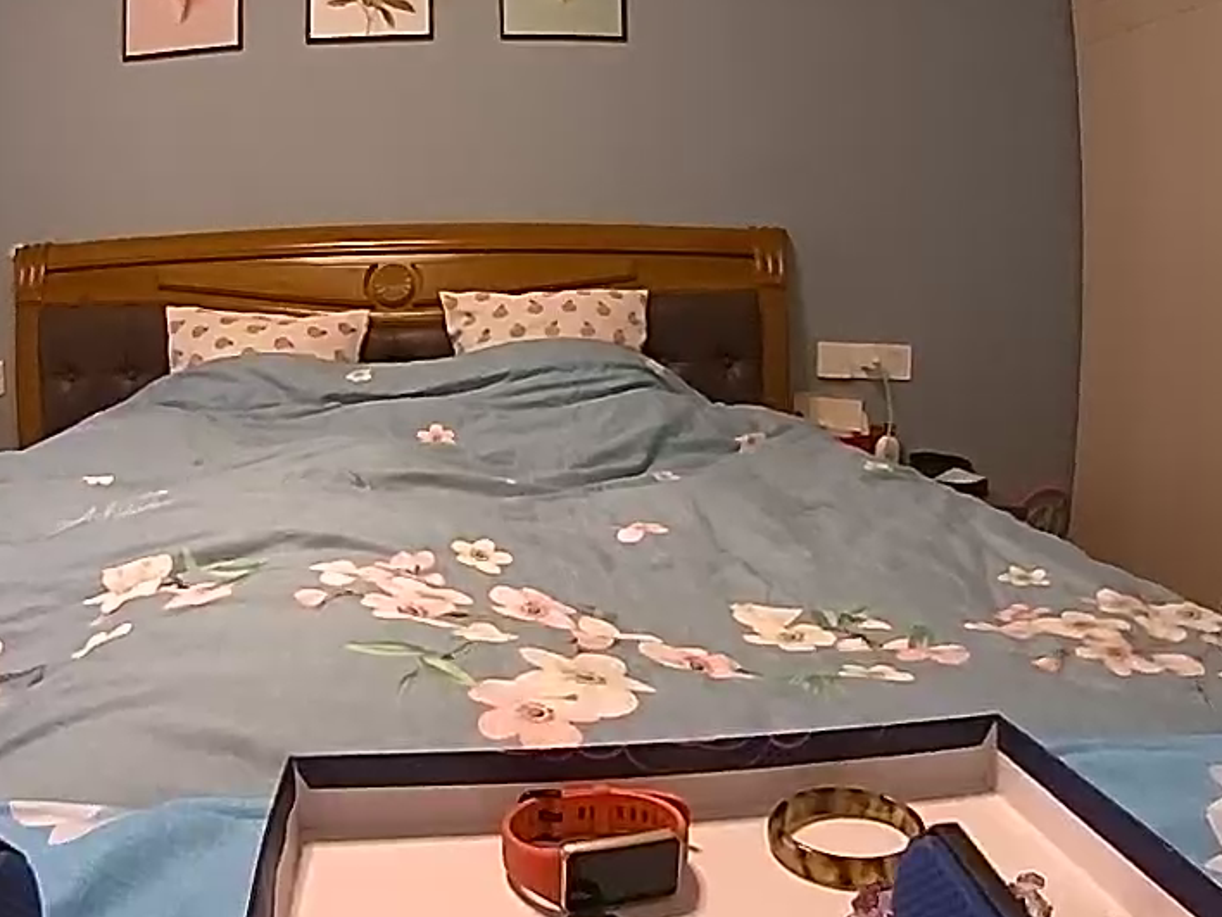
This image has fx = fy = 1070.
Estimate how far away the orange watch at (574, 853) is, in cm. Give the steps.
True span: about 6.2 cm
Opposite edges: (503, 853), (687, 853)
Apparent span = 687 - 503 = 184 px
Depth = focal length * true span / apparent span = 1070 * 6.2 / 184 = 36.1 cm
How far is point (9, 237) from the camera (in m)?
2.341
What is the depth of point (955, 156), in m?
2.318
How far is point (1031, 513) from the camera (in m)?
2.503
